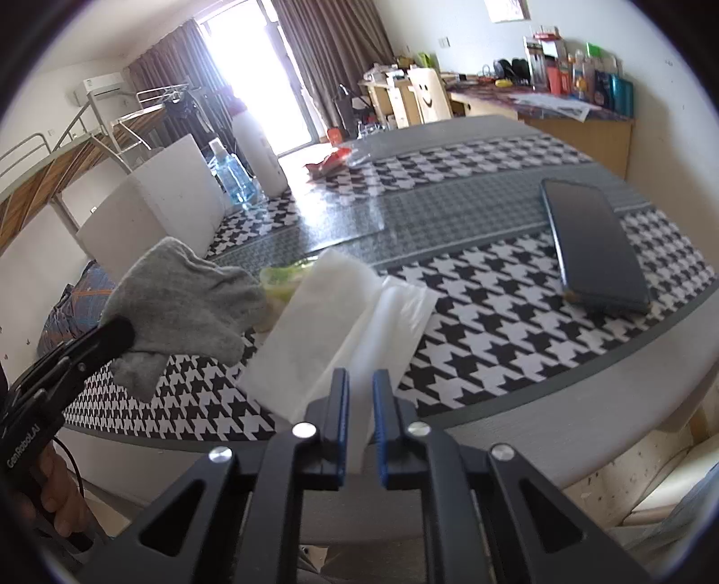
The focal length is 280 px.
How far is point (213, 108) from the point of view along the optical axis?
239.0 cm

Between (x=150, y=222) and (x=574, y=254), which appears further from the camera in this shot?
(x=150, y=222)

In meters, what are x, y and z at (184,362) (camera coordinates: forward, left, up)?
(0.204, 0.155, -0.050)

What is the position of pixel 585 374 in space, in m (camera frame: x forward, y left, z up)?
(0.108, -0.121, -0.037)

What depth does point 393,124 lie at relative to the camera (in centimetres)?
204.2

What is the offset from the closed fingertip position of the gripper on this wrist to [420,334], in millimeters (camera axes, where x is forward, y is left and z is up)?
(23, -33, 21)

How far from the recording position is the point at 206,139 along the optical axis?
2.715 metres

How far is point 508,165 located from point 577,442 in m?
0.300

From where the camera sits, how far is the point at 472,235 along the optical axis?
0.655ft

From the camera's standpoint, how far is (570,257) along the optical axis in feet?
0.467

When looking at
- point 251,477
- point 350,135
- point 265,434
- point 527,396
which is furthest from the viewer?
point 350,135

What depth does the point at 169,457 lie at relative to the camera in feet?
0.473

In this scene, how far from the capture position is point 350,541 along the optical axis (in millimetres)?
93

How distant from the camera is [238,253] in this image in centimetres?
29.4

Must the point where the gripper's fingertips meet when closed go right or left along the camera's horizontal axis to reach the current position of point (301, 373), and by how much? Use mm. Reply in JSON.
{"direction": "left", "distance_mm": 34}

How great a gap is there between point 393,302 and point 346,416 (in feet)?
0.261

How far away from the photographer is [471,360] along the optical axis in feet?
0.451

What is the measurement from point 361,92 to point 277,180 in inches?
125.65

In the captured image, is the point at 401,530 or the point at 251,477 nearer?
the point at 251,477

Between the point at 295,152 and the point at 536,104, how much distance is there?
3506 millimetres

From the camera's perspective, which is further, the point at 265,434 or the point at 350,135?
the point at 350,135

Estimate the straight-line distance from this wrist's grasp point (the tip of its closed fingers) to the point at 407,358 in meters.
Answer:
0.031

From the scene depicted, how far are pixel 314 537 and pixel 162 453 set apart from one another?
5.41 inches

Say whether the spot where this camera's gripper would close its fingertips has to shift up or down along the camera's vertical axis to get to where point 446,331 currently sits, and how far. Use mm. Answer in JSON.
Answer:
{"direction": "up", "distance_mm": 22}

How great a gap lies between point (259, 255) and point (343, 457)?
0.802 feet

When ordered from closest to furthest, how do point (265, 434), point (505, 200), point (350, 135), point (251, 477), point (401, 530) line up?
point (251, 477), point (401, 530), point (265, 434), point (505, 200), point (350, 135)

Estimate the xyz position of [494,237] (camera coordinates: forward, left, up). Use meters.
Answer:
(0.191, -0.105, 0.053)
